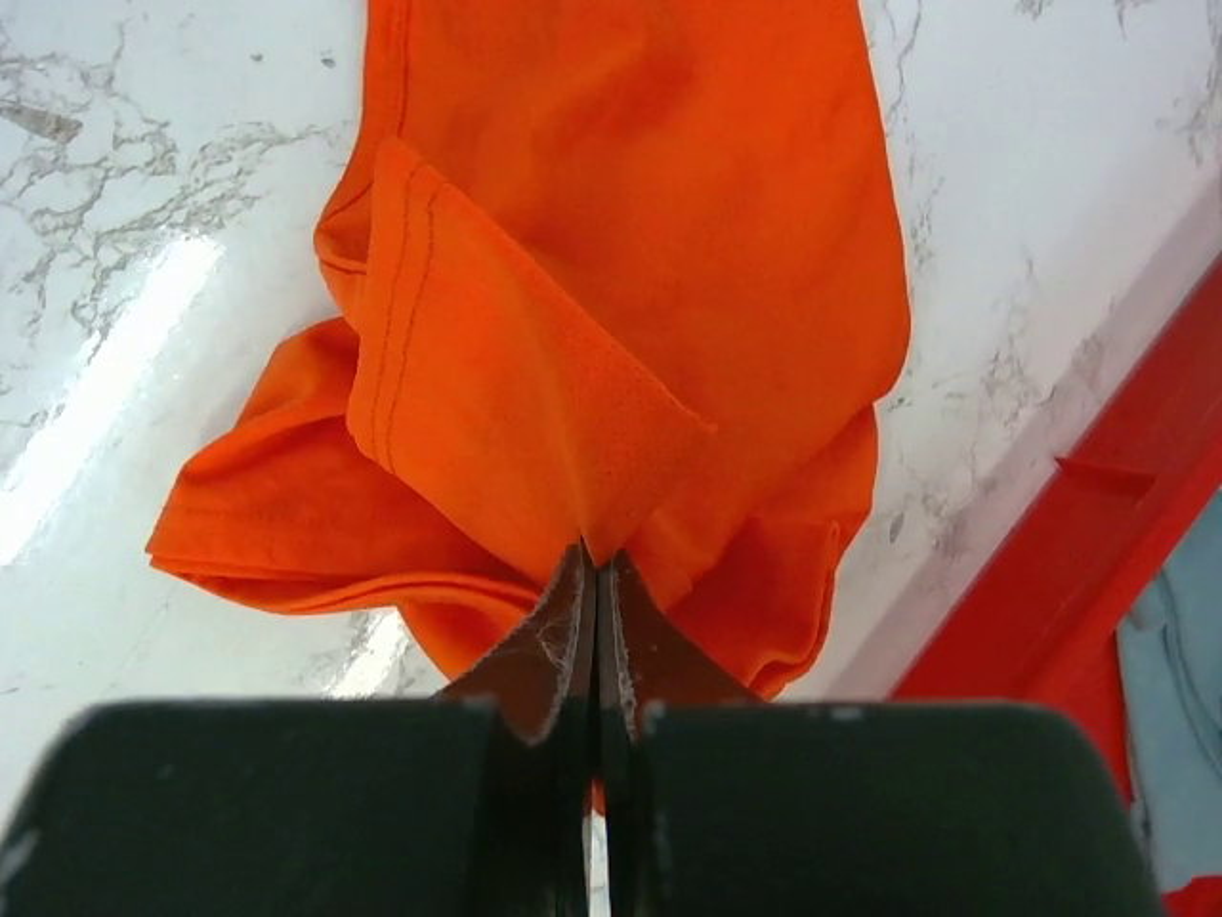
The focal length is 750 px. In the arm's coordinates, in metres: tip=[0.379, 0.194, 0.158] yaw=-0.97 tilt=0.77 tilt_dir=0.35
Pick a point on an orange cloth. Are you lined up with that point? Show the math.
Orange cloth: pixel (608, 239)
Going straight down, the gripper lands at: (515, 472)
Error right in the image ~ 0.036 m
Error up in the image ~ 0.087 m
Image right, in the arm's axes = (cos(yaw), sin(yaw)) = (cos(-0.97), sin(-0.97)) = (0.565, -0.825)
Image up, in the arm's axes = (-sin(yaw), cos(yaw)) = (0.825, 0.565)
Move = error right * image right + error up * image up = 0.036 * (0.565, -0.825) + 0.087 * (0.825, 0.565) = (0.092, 0.019) m
Target = tip + move = (0.379, 0.194) + (0.092, 0.019) = (0.471, 0.213) m
Length of the move = sqrt(0.092**2 + 0.019**2) = 0.094 m
Lined up (within 0.02 m)? 0.094 >= 0.02, so no
